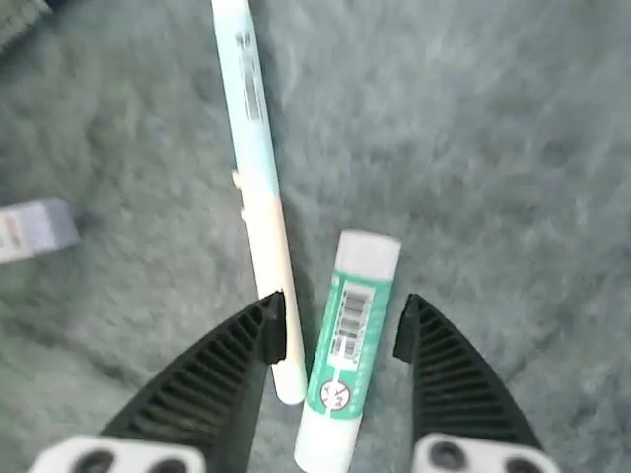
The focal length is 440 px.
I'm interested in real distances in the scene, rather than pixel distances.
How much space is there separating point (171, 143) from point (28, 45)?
0.058 metres

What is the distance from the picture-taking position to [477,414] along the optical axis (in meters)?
0.087

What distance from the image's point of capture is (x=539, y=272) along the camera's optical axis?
154 mm

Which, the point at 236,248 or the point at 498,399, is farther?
the point at 236,248

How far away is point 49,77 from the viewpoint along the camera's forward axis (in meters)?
0.150

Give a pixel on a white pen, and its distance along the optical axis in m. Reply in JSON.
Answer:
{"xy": [258, 188], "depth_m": 0.143}

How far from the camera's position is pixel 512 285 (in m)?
0.154

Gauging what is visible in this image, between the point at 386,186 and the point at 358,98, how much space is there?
0.102ft

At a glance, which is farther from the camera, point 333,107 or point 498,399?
point 333,107

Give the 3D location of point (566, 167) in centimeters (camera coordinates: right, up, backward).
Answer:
(8.1, 2.3, -14.9)

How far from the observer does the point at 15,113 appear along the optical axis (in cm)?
15.2

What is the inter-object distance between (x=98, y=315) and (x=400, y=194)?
115 mm

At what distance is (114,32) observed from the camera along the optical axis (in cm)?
14.8

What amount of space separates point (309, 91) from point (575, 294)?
0.115 meters

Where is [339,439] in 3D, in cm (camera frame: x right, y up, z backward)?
(0.5, -6.7, -14.7)

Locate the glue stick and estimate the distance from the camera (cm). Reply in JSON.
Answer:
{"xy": [350, 345], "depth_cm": 14.3}

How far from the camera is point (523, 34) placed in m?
0.145

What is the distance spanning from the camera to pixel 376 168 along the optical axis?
15.1cm
